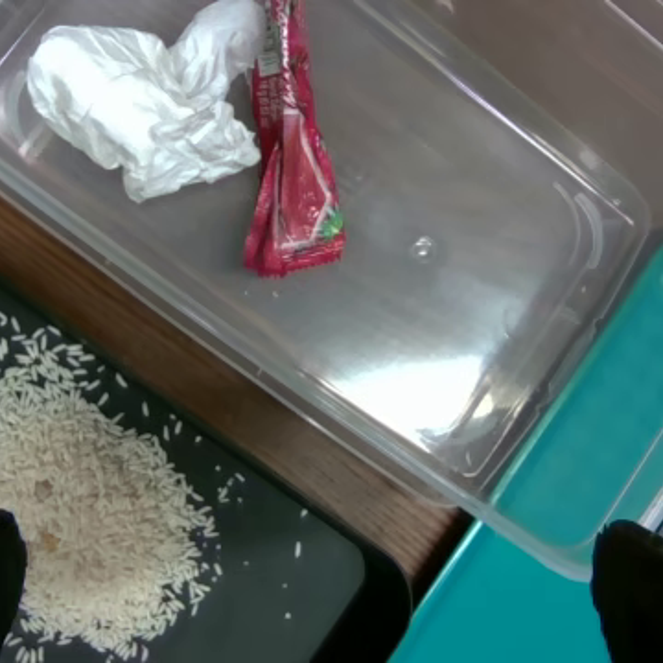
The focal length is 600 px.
Along the gripper's pointing direction, would the black tray @ (x=301, y=581) lie beyond a 7 centimetres advance? Format: JSON
Answer:
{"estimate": true}
Along the gripper's pointing direction, would the red wrapper @ (x=293, y=175) lie beyond a 40 centimetres advance? Format: JSON
Answer:
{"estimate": false}
How far is the black tray @ (x=301, y=581) displaced sideways from the gripper fingers? Use centimetres. Format: JSON Use signs: + is right.
Answer:
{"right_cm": -0.5}
